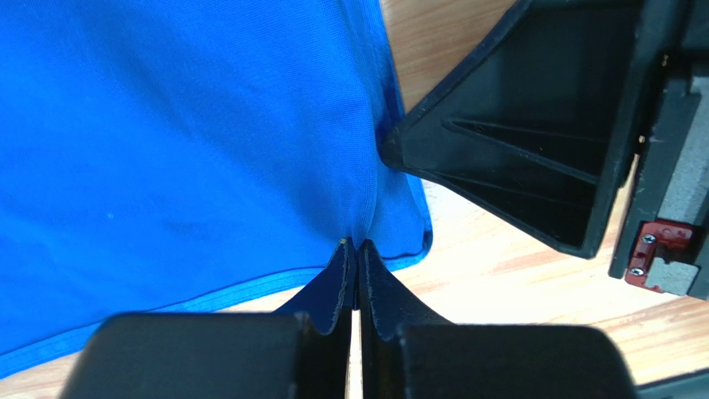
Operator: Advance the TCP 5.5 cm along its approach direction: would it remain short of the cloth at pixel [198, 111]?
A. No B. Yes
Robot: A
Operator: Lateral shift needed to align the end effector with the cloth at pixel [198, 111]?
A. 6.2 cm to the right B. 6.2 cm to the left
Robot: B
